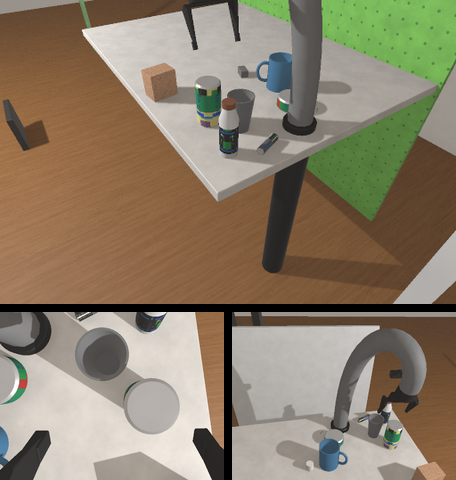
Prompt: How far do I need to slide sideways to line up with the can located at column 151, row 406 (centimeters)?
Response: Right: 3.3 cm

Prompt: Alignment to the cup located at column 101, row 354, two components please: lateral and vertical. (Unit: centimeters)
Response: Left: 3.6 cm and up: 1.1 cm

Prompt: What is the depth value of the can located at column 151, row 406 (centimeters)?
Response: 21.1 cm

